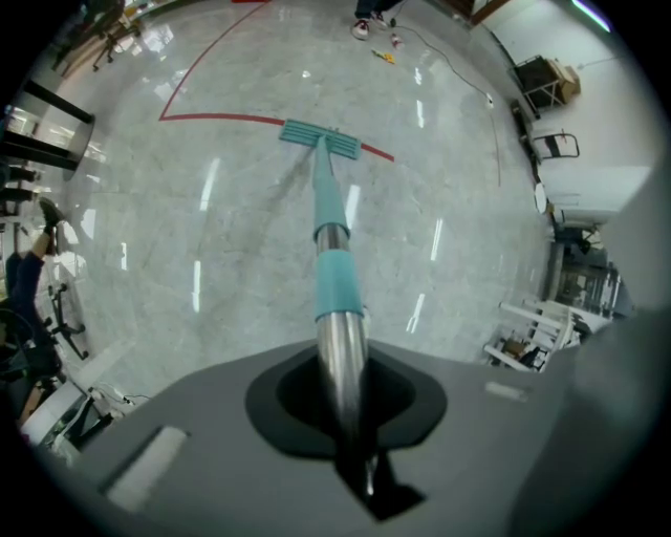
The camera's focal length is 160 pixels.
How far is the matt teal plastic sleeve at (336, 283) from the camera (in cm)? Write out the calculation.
True span ≈ 2.3 cm
Edges: (317, 285), (356, 282)
Span in pixels = √((356 − 317)² + (285 − 282)²) = 39 px
Distance = focal length × true span / span in pixels = 160 × 2.3 / 39 = 9.4 cm
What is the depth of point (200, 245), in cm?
50.4
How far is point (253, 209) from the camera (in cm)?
53.4
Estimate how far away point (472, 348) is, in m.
1.068
